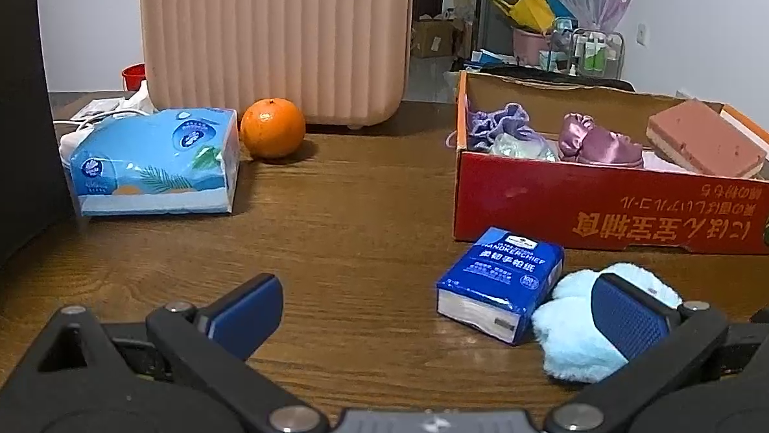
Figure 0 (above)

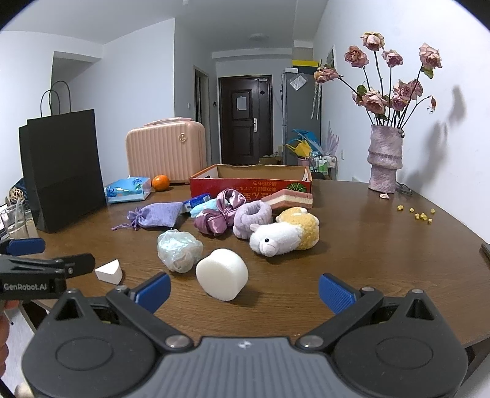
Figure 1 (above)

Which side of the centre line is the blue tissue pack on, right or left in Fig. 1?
Left.
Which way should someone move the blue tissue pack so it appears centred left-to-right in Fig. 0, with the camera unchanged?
Left.
